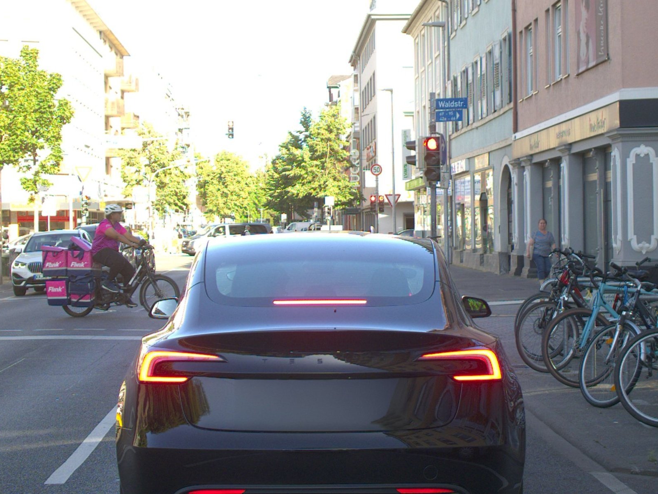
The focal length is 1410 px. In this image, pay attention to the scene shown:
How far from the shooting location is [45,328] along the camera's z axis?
21.0m

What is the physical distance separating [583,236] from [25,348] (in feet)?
58.1

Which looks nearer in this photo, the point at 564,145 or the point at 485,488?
the point at 485,488

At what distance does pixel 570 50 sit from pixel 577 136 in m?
2.75

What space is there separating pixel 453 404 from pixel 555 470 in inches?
125

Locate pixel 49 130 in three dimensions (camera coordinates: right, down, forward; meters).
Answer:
(-10.54, -4.35, 53.12)

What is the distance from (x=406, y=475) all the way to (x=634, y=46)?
22666mm

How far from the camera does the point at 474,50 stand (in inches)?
2012

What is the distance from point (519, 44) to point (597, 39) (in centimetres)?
1162

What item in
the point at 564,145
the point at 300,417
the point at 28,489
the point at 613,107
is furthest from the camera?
the point at 564,145

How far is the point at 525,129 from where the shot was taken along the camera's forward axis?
40506 millimetres

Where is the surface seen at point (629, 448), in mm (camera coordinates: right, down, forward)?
(2029, 1349, 9539)

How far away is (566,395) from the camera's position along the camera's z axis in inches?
480

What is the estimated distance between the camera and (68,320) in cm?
2270

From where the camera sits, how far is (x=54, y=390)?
1295cm

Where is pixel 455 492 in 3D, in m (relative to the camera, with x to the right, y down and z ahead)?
(0.51, 0.99, 5.74)

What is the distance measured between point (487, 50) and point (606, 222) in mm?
16646

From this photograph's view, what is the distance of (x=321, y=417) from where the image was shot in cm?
569

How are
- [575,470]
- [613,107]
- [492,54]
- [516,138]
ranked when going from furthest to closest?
[492,54] → [516,138] → [613,107] → [575,470]

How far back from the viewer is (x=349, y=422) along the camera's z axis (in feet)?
18.8

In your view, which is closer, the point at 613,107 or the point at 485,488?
the point at 485,488

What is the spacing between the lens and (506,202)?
1730 inches
